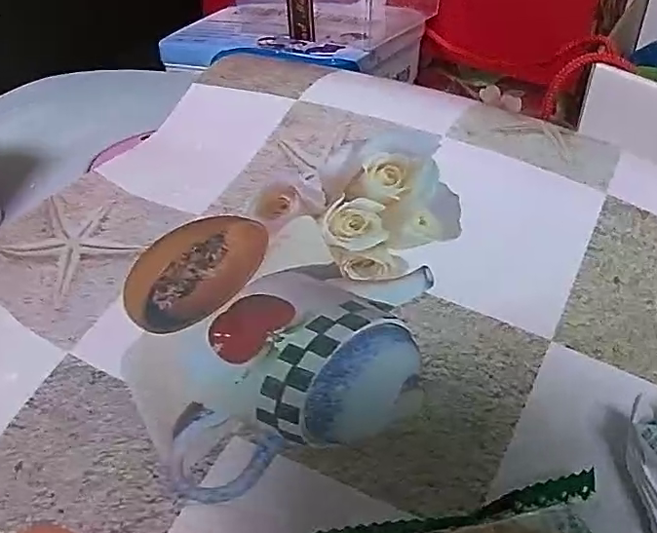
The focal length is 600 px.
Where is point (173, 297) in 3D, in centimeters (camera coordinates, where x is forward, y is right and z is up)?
(17.9, -4.7, -0.8)

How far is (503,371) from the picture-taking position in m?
0.15

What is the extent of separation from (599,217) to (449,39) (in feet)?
0.79

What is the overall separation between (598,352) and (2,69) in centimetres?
41.4

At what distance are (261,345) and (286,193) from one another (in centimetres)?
6.6

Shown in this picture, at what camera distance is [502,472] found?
132mm

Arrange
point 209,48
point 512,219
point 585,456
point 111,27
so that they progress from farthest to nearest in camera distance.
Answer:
point 111,27 → point 209,48 → point 512,219 → point 585,456

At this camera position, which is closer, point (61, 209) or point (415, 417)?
point (415, 417)

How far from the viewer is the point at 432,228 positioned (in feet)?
0.63

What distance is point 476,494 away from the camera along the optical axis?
0.13 m

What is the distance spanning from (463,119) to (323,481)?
15.1 cm

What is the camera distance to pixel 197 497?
129 millimetres

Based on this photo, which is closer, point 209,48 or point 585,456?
point 585,456

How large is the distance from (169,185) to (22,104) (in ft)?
0.59

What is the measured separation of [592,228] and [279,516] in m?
0.13

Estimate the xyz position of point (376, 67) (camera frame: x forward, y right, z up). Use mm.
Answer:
(344, 24, 119)

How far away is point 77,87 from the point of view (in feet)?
1.11

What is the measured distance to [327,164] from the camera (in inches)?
8.50

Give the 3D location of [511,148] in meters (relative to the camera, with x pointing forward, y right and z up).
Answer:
(0.211, 0.064, 0.046)

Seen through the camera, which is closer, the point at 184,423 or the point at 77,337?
the point at 184,423

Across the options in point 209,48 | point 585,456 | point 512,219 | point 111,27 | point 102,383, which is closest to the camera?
point 585,456

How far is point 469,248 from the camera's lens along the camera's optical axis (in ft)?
0.61

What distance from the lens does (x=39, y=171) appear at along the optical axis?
0.830ft
